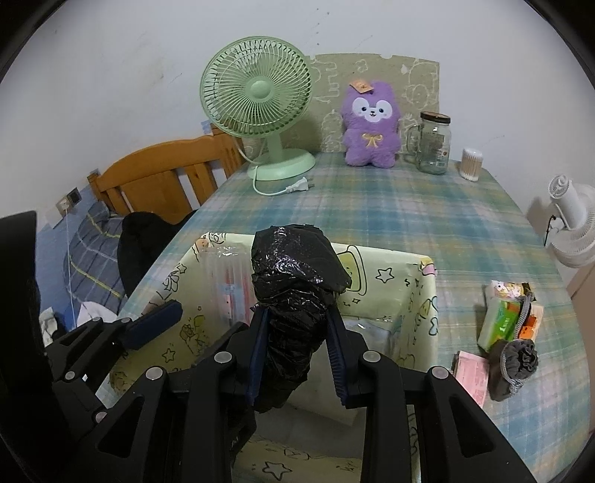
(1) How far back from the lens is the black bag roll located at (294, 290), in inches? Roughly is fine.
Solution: Depth: 5 in.
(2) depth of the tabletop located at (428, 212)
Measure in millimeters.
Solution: Somewhere near 340 mm.
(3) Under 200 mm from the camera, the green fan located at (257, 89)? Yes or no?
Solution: no
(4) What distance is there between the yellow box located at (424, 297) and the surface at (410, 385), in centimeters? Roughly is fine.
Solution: It comes to 8 cm.
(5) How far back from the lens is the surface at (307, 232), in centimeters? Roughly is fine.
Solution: Around 13 cm.
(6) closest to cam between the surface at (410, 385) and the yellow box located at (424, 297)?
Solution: The surface at (410, 385), I think.
